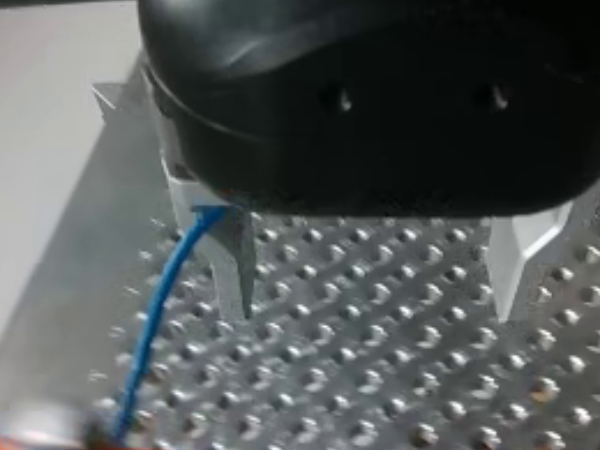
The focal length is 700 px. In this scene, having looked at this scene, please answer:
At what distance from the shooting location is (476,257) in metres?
0.278

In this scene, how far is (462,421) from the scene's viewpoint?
230 mm

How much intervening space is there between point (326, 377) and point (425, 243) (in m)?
0.073

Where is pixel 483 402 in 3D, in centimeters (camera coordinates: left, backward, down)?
(-6.2, -23.4, 6.0)

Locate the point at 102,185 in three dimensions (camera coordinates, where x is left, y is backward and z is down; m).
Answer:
(0.095, -0.344, -0.019)

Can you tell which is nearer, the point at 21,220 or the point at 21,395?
the point at 21,395

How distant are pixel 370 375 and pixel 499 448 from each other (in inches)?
2.00

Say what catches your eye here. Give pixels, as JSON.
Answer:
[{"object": "cable", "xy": [158, 315]}]

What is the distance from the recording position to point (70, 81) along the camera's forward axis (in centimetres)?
167.9

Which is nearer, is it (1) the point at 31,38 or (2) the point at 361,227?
(2) the point at 361,227

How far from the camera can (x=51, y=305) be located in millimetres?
296

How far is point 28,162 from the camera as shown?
4.946ft

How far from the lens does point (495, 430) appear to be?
22.6cm

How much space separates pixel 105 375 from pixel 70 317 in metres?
0.035

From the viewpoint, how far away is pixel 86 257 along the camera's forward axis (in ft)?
1.023

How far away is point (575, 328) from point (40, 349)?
0.205 m

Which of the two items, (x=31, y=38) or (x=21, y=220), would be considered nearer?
(x=21, y=220)

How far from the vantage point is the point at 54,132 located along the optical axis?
1.562 metres
